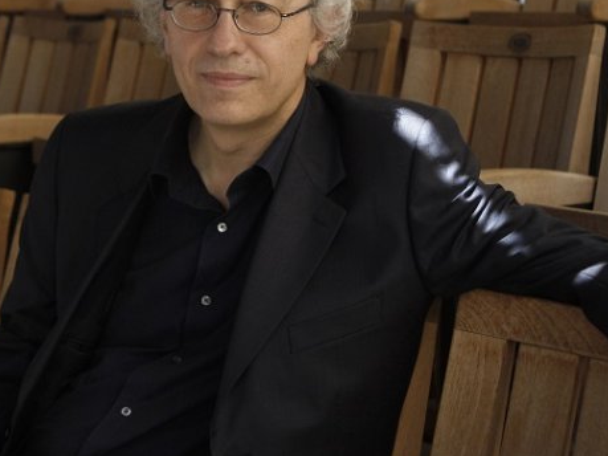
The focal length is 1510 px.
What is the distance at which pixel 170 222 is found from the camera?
167cm

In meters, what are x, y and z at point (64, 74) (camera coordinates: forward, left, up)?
(3.59, 0.57, 0.37)

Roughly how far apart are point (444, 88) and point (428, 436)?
0.72m

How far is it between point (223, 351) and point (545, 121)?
102 centimetres

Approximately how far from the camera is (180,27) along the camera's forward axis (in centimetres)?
159

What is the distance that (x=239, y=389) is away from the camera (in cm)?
151

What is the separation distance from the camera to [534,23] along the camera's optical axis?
288 centimetres

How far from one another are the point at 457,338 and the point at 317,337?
148 mm

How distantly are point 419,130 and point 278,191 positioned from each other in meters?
0.16

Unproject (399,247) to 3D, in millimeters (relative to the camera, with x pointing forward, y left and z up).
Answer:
(1523, -96, -19)

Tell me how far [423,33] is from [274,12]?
3.46 feet

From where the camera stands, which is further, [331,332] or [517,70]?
[517,70]

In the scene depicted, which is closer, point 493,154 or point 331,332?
point 331,332

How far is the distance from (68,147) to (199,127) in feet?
0.52

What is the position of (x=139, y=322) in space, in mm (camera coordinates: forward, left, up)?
(1654, 181, -104)

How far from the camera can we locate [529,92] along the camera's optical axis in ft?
8.15

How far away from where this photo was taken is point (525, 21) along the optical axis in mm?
2893

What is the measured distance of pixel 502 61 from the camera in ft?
8.29

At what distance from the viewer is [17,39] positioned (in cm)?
378

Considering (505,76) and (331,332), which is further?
(505,76)

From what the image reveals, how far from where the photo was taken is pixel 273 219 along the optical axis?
1540 mm
